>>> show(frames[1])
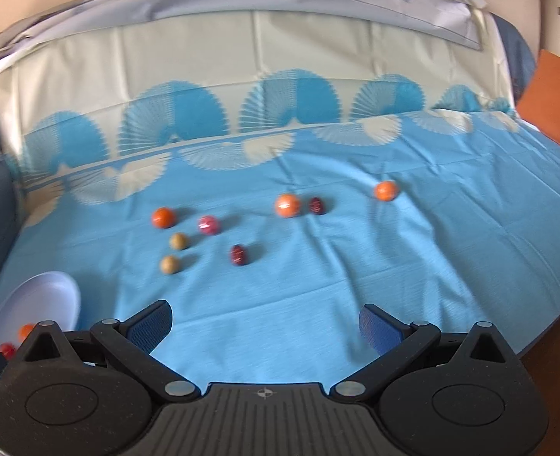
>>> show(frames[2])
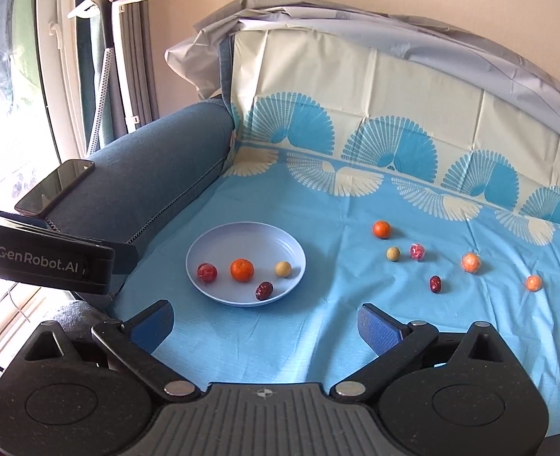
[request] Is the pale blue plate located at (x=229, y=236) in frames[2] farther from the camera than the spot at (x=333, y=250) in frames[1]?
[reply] yes
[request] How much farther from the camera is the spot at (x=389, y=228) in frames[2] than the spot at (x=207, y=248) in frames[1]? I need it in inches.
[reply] 5.5 inches
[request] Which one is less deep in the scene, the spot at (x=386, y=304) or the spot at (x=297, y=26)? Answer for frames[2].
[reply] the spot at (x=386, y=304)
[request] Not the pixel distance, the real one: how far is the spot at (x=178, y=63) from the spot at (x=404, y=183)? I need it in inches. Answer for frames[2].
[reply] 29.7 inches
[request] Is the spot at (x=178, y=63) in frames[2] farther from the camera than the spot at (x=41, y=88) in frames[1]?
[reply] yes
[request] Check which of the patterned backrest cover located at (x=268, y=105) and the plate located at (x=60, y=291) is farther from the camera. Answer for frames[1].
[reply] the patterned backrest cover
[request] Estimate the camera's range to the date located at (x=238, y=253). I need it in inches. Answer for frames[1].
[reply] 15.4 inches
